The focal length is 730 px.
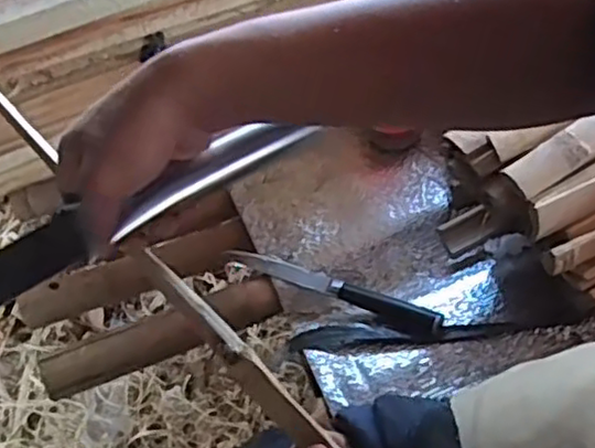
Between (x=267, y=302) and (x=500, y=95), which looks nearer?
(x=500, y=95)

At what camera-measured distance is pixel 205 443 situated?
1.128 meters

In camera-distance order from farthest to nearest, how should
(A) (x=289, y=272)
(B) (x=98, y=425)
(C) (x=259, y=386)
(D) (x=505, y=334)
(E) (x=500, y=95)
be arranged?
1. (B) (x=98, y=425)
2. (A) (x=289, y=272)
3. (D) (x=505, y=334)
4. (C) (x=259, y=386)
5. (E) (x=500, y=95)

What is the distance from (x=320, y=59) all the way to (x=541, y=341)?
0.359 m

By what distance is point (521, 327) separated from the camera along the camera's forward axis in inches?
25.15

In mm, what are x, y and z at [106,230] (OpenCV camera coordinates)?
(-122, 4, 468)

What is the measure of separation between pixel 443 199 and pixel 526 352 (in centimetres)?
18.6

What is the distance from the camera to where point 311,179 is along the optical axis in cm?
75.7

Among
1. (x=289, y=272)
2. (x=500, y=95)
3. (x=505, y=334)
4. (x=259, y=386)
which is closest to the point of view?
(x=500, y=95)

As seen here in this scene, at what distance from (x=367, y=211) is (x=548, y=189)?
0.209m

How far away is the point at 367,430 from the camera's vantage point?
1.503 feet

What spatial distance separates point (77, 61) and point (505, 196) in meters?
0.455

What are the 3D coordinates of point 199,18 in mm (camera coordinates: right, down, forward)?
(-102, -216, 774)

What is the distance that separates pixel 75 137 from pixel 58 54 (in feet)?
1.176

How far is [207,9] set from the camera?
0.773 meters

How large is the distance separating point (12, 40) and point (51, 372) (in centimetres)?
30.5

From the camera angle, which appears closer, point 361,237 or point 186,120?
point 186,120

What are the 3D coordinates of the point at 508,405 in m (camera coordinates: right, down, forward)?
(0.131, 0.113, 0.446)

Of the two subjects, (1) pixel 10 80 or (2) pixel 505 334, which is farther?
(1) pixel 10 80

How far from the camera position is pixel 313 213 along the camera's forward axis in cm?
73.9

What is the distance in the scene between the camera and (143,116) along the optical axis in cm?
41.4

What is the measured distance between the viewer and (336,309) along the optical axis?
26.83 inches

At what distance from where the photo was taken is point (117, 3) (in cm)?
70.1
